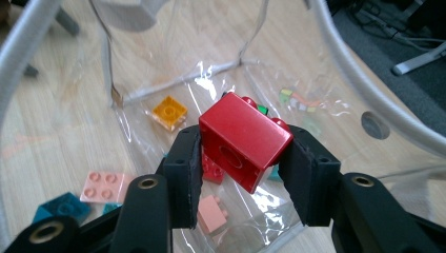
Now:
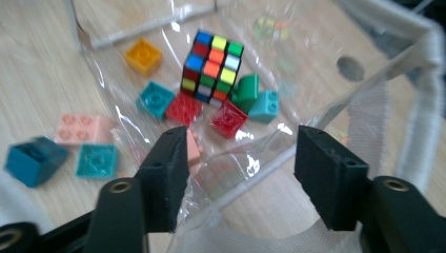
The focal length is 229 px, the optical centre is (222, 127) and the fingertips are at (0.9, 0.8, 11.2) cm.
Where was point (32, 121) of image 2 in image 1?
[61, 176]
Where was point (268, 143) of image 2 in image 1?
[290, 208]
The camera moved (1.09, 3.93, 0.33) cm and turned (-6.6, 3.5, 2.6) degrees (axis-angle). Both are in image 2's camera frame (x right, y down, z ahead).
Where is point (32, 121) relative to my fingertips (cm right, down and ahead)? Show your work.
Match in image 1: (61, 176)
Lens distortion: small
With the camera's turn undone = (61, 176) rotated by (6.6, -3.5, -2.6) degrees = (45, 158)
Shift in y = 158 - 121 = 37 px
Pixels from centre = 158 - 127 = 31 px
Depth = (focal length * move down - pixels from centre * move ahead) / shift = (229 * 3.93 - 31 * 0.33) / 37 = (899.97 - 10.23) / 37 = 889.74 / 37 = 24.0 cm
Right of the camera ~ -20.1 cm
Down from the camera ~ -0.6 cm
From the fingertips = (right, down, depth) - fingertips = (-20.1, -0.6, 24.0) - (0.9, 0.8, 11.2) = (-21.0, -1.4, 12.8) cm
Between the fingers? no
